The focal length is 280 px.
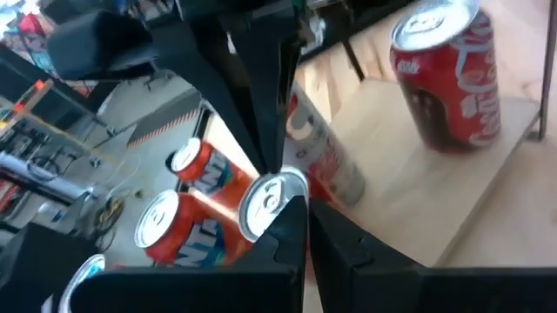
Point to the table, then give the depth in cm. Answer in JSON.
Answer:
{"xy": [426, 196], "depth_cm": 25.1}

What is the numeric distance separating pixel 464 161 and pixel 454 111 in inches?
2.54

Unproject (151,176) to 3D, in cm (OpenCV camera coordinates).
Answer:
(-121.8, 16.0, 265.2)

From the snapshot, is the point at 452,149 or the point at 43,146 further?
the point at 43,146

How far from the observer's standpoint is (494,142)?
0.791ft

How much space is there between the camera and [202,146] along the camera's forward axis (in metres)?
0.384

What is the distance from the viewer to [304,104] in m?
0.216

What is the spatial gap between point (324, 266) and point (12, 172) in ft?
11.875

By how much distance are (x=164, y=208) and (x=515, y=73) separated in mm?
401

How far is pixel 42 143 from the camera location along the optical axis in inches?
147.91

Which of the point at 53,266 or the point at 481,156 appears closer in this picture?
the point at 481,156

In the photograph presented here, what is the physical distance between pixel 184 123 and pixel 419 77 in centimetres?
290.4

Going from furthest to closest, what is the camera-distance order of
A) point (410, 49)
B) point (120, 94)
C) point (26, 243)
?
point (120, 94), point (26, 243), point (410, 49)

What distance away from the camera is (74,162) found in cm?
420.6

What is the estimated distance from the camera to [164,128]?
309.5 cm

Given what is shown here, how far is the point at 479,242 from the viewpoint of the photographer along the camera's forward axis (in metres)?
0.246

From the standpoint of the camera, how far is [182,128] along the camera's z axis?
9.302 feet

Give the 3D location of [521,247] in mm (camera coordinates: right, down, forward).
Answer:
(197, 72, 228)
